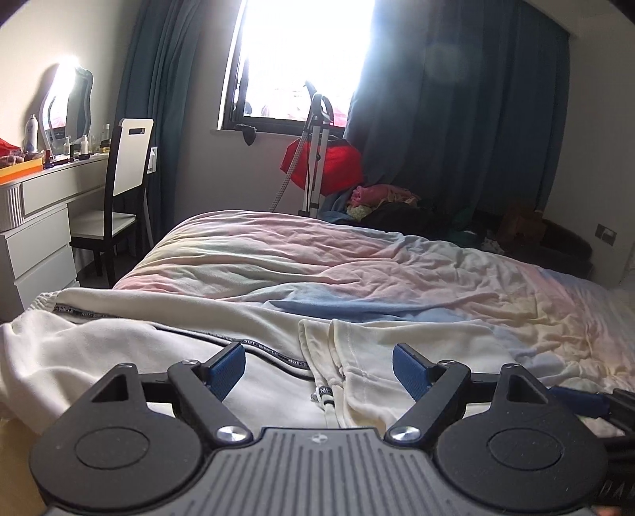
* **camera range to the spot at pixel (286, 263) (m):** 0.56
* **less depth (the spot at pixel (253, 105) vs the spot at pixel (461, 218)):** spot at pixel (461, 218)
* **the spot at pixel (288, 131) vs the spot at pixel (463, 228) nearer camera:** spot at pixel (463, 228)
